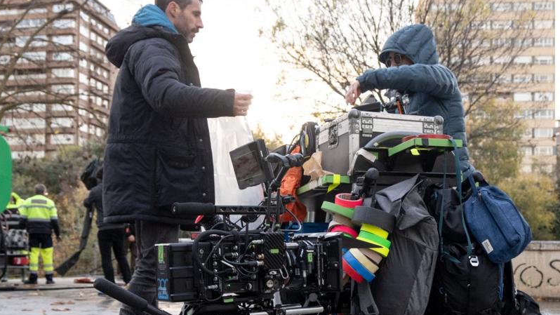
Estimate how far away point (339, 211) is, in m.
3.689
